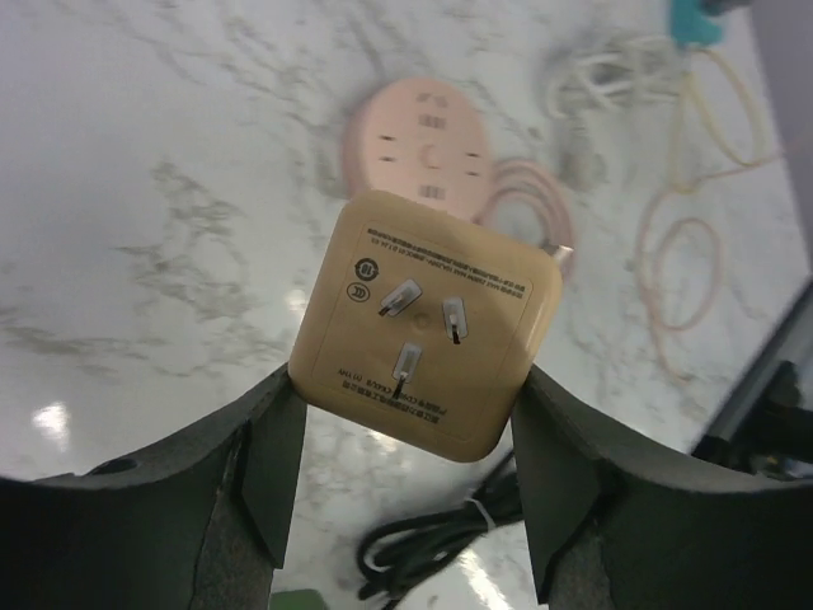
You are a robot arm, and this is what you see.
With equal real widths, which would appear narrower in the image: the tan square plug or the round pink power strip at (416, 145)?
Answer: The round pink power strip
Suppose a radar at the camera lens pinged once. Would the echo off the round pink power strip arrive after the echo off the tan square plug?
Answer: Yes
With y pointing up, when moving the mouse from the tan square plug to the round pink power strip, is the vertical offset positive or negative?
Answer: Positive
